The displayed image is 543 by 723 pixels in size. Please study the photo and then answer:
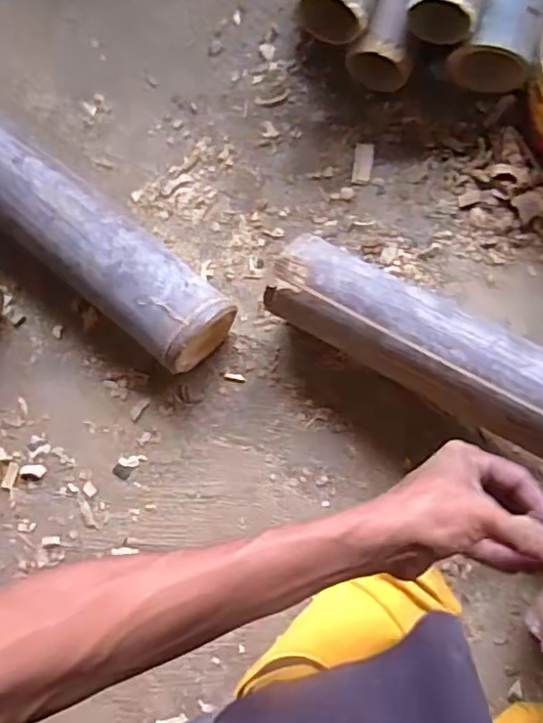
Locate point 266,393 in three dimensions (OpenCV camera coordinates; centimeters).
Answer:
(-0.3, 3.1, 57.2)

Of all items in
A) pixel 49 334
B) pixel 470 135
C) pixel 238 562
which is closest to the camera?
pixel 238 562

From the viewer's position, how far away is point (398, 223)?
565mm

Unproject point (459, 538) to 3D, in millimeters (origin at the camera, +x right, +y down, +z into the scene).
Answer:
(105, 99, 329)

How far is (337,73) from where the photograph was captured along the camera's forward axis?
585 millimetres

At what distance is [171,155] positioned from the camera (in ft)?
2.001

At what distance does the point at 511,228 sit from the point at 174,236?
31.2 cm

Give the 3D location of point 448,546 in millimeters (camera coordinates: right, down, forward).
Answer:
(98, 103, 328)

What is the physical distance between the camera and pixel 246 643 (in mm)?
550

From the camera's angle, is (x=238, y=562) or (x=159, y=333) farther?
(x=159, y=333)

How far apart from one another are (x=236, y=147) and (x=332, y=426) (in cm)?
27.8

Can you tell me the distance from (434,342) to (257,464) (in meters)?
0.208

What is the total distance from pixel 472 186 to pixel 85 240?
340mm

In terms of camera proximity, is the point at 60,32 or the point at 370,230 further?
the point at 60,32

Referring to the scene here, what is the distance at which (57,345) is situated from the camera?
24.24 inches

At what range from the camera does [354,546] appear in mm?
325

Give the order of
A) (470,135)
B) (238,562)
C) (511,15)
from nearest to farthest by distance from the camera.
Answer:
(238,562) → (511,15) → (470,135)

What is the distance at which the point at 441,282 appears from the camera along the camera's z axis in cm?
55.4

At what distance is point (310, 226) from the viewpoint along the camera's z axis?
22.84 inches

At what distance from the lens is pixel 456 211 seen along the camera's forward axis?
21.80 inches

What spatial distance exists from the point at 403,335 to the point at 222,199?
236 millimetres

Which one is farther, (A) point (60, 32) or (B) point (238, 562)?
(A) point (60, 32)

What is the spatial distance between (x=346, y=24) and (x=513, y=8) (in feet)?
0.454
